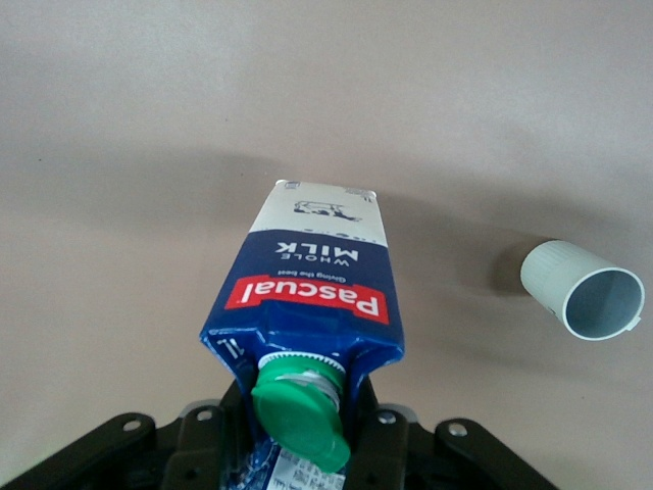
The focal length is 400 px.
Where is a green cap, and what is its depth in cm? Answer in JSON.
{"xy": [298, 413], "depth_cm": 11.5}
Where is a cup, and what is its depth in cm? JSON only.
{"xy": [593, 295], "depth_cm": 45.4}
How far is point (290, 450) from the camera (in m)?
0.121
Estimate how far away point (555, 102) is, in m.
0.420
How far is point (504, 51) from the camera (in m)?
0.401
